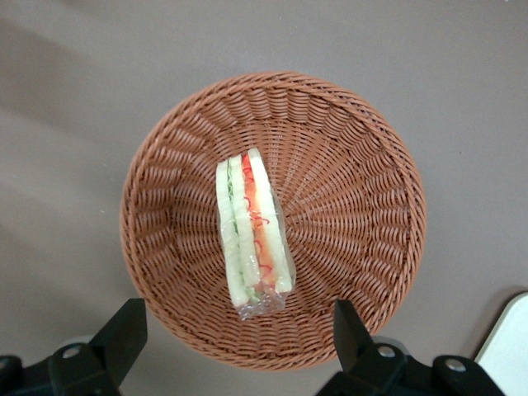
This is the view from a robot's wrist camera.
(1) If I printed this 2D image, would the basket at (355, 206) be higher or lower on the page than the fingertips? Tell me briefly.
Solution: In the 2D image, the basket at (355, 206) appears higher than the fingertips.
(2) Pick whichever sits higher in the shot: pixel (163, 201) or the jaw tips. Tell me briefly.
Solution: Pixel (163, 201) is higher in the shot.
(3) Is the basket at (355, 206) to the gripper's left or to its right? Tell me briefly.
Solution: The basket? right.
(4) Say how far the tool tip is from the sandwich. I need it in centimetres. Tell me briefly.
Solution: approx 9.9 cm
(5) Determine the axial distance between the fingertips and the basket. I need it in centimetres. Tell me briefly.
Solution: About 18.0 cm.
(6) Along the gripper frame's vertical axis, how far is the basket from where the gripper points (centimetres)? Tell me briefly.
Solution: Roughly 1.8 cm up.
